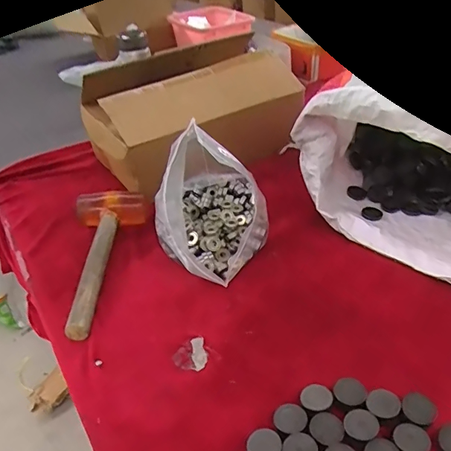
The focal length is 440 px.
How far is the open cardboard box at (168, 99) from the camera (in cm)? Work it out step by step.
Edges: (93, 152), (299, 81)
Real span: about 40.8 cm
Span in pixels = sqrt((299 - 93)^2 + (152 - 81)^2) = 218 px
Distance from the camera = focal length * real span / span in pixels = 440 * 40.8 / 218 = 82.3 cm
